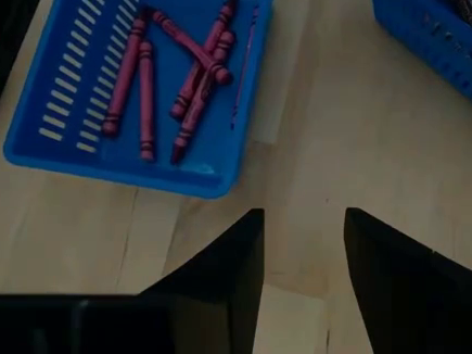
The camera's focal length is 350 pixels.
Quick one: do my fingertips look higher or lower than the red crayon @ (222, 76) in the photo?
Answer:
lower
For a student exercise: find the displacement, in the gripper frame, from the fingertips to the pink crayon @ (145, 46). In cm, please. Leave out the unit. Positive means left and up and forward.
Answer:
[+9, +4, +14]
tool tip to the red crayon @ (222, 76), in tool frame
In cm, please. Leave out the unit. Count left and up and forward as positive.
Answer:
[+4, +3, +12]
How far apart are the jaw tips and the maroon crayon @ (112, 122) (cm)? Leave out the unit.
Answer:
16
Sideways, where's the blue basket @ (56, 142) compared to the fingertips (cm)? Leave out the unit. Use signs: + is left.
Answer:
+13
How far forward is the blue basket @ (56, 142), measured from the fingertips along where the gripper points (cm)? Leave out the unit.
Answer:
8
